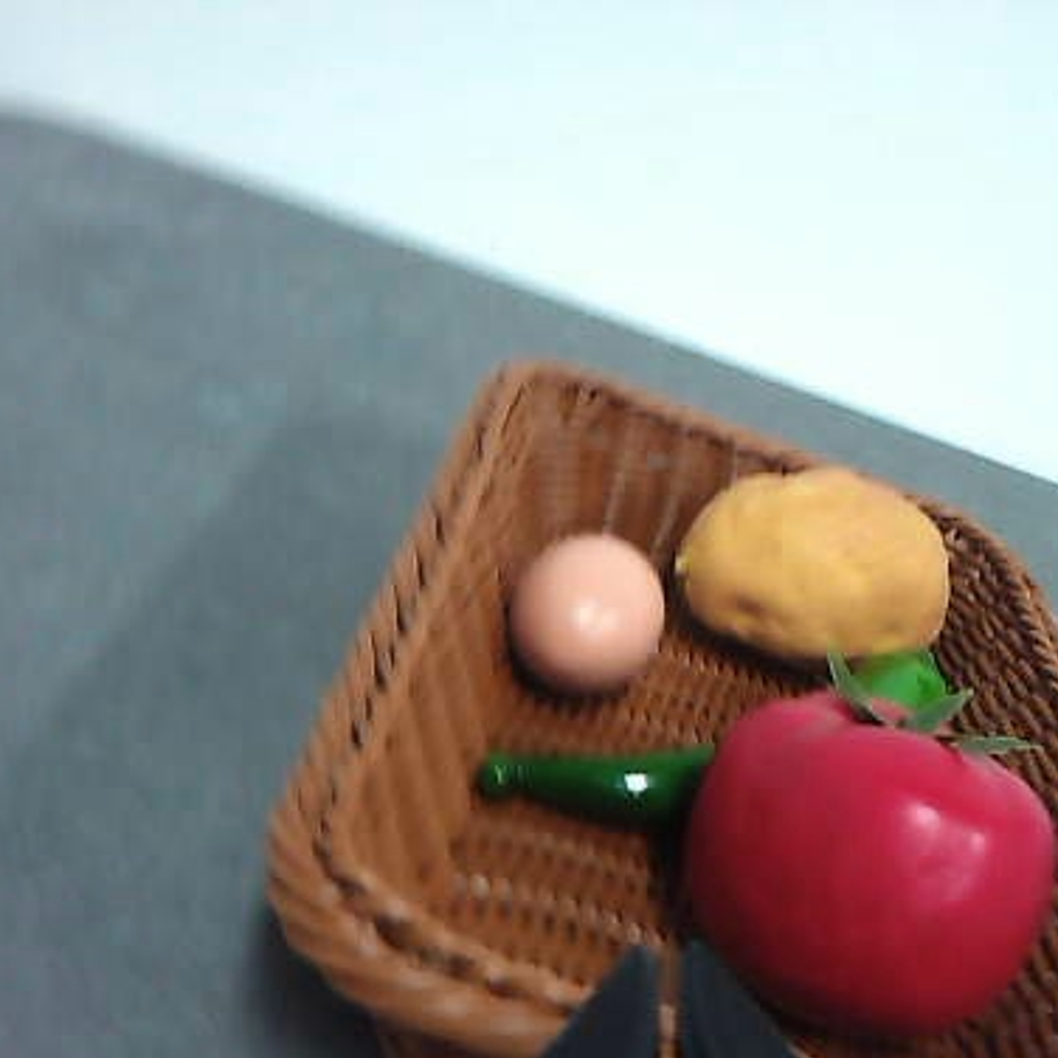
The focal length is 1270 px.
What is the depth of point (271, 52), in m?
0.63
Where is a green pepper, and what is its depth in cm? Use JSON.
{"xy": [595, 780], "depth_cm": 31.1}
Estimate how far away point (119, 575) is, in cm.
34.8
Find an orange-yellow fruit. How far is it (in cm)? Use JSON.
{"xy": [817, 564], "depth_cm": 38.4}
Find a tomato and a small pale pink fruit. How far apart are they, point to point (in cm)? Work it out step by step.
Tomato: at (873, 859), depth: about 24.9 cm
Small pale pink fruit: at (586, 609), depth: about 34.1 cm
Gap across the image: about 8.2 cm
Depth gap = 34.1 - 24.9 = 9.2 cm
Distance = sqrt(gap across the image^2 + depth gap^2) = sqrt(8.2^2 + 9.2^2) = 12.3 cm
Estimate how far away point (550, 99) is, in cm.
64.8
